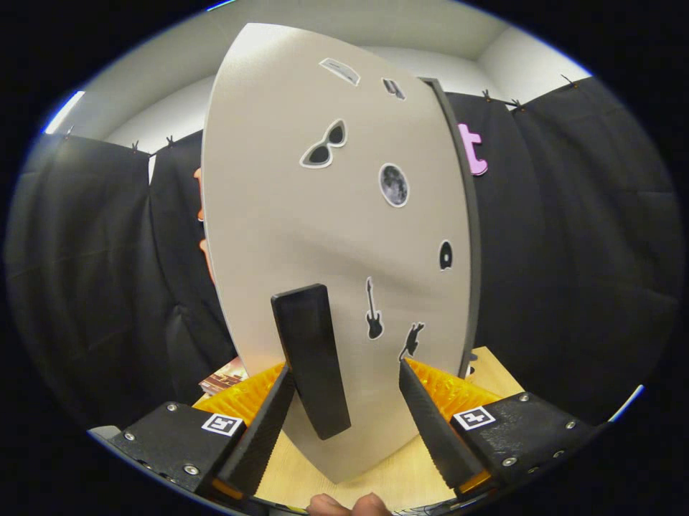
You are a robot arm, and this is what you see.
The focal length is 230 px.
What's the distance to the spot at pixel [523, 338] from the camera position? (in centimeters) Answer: 86.9 centimeters
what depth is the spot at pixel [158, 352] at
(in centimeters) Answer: 77.4 centimeters
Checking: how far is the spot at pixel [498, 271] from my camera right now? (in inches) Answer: 34.2 inches
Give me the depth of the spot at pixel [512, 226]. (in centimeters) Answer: 83.8 centimeters
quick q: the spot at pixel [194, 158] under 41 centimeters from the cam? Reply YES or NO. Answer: NO
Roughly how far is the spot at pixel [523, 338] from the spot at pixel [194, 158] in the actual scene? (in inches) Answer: 78.3 inches
